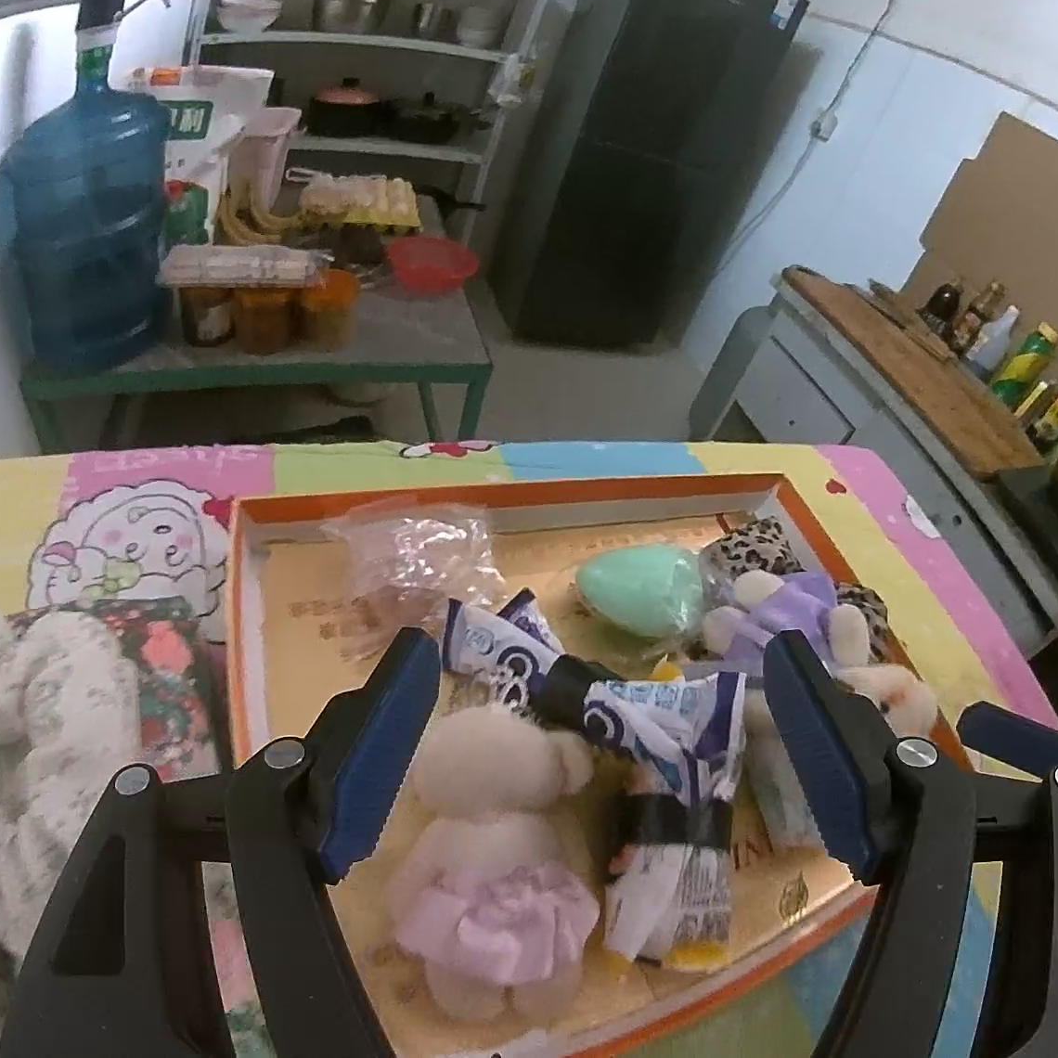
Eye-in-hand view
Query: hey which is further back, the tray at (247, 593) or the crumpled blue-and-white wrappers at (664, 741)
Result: Of the tray at (247, 593) and the crumpled blue-and-white wrappers at (664, 741), the one with the larger depth is the tray.
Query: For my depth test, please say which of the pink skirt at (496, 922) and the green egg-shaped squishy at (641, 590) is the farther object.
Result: Of the pair the pink skirt at (496, 922) and the green egg-shaped squishy at (641, 590), the one farther out is the green egg-shaped squishy.
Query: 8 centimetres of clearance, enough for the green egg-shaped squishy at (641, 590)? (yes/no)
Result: Yes.
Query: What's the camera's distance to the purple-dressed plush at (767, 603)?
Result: The distance from the camera to the purple-dressed plush at (767, 603) is 22.0 centimetres.
